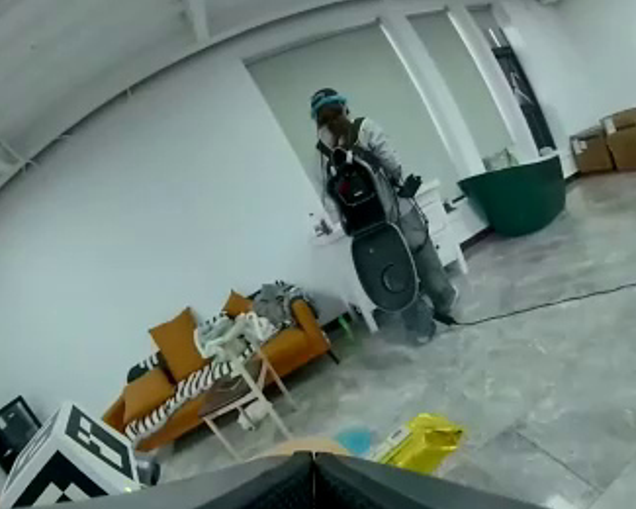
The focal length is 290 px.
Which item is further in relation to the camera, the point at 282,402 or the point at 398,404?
the point at 282,402

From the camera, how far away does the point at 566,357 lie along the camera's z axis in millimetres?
968

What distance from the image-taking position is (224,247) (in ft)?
7.793

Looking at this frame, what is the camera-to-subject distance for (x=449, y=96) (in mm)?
2881

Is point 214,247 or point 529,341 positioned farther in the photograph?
point 214,247

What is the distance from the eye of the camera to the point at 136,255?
2.215 meters

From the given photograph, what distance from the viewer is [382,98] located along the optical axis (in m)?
2.827

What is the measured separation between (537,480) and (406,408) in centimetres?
67.0

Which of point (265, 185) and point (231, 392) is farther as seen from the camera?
point (265, 185)

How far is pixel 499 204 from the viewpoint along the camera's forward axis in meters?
2.423

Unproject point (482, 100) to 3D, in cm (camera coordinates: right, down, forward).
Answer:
(190.0, -186.6, 313.1)

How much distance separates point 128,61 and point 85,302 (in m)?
2.041

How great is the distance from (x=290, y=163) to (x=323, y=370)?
5.618 feet

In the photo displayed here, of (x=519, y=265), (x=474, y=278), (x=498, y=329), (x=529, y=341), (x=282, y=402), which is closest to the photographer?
(x=529, y=341)

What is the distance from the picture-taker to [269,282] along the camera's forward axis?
2442mm

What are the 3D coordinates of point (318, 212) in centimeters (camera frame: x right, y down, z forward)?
(0.1, -34.0, 238.6)

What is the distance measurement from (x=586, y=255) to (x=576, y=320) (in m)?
0.761

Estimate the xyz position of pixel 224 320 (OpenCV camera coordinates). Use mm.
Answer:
(-742, 503, 2208)

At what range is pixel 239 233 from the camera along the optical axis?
7.892 ft

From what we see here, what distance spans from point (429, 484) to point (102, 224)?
279.6 cm

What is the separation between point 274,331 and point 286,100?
6.632ft

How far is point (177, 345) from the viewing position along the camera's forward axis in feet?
6.823

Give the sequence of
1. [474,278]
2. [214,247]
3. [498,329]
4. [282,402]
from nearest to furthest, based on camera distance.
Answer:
1. [498,329]
2. [282,402]
3. [474,278]
4. [214,247]
